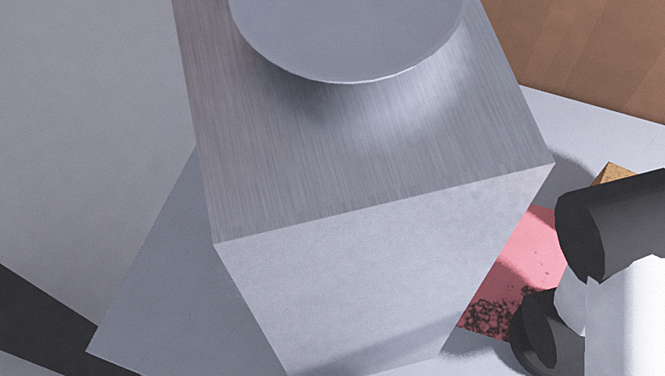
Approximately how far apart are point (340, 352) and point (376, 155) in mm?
410

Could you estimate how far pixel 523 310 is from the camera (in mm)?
894

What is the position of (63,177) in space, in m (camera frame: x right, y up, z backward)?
(-0.835, 0.033, -1.951)

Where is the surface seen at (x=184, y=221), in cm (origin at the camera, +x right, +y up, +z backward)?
(-25.1, -5.7, -106.7)

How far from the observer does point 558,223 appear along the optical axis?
706 millimetres

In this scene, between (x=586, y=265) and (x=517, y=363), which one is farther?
(x=517, y=363)

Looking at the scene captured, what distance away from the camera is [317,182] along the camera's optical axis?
385mm

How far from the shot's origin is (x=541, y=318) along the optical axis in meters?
0.83

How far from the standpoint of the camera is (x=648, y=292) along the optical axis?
622 mm

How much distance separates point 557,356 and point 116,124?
1.62 m

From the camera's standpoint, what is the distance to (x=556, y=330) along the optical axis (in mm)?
805

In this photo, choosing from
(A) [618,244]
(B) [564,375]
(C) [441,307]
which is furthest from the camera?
(B) [564,375]

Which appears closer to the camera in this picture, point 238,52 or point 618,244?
point 238,52

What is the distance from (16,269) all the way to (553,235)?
151.5 cm

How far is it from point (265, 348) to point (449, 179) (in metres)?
0.66

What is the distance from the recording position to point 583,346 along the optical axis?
81.2 cm

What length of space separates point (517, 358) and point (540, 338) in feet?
0.34

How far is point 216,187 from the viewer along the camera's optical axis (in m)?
0.39

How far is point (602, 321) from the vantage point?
0.64 metres

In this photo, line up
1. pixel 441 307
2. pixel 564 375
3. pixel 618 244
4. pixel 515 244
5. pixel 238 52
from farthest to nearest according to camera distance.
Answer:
pixel 515 244 > pixel 564 375 > pixel 441 307 > pixel 618 244 > pixel 238 52

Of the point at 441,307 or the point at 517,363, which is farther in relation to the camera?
the point at 517,363

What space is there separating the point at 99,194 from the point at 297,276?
1618 millimetres

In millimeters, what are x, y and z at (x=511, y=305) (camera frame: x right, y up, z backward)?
(281, -185, -986)
